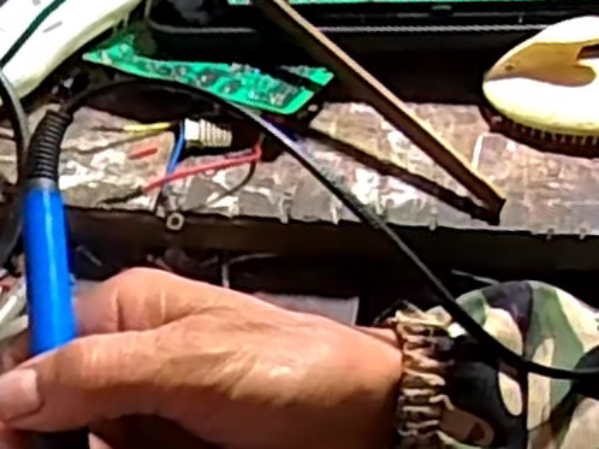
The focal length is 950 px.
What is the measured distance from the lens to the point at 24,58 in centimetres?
50.5

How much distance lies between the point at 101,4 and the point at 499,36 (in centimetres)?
19.8

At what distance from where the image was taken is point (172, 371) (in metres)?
0.279

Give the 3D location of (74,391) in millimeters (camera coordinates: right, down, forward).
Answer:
(-63, 47, 274)

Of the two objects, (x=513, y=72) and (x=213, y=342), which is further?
(x=513, y=72)

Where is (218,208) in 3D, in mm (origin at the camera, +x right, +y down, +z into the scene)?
(-34, -6, 420)

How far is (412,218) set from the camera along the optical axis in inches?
16.14

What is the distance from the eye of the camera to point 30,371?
0.282m

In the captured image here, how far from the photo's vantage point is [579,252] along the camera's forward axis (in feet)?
1.336

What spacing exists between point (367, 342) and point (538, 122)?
183 millimetres

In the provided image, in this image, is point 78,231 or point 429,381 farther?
point 78,231

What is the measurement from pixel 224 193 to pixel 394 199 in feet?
0.245

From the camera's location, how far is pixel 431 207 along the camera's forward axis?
1.357 feet

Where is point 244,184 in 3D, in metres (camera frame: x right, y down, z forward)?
(-0.024, -0.017, 0.432)

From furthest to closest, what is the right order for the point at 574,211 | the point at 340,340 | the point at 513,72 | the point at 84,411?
the point at 513,72 > the point at 574,211 > the point at 340,340 > the point at 84,411

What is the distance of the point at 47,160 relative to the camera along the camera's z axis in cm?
33.0

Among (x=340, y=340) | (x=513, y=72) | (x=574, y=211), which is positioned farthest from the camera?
(x=513, y=72)

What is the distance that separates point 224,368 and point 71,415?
1.78 inches

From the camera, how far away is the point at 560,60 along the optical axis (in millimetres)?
457

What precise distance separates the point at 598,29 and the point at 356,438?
24.8cm

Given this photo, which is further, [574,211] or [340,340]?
[574,211]

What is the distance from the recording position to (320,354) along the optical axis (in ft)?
0.968

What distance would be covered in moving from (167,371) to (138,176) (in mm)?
172
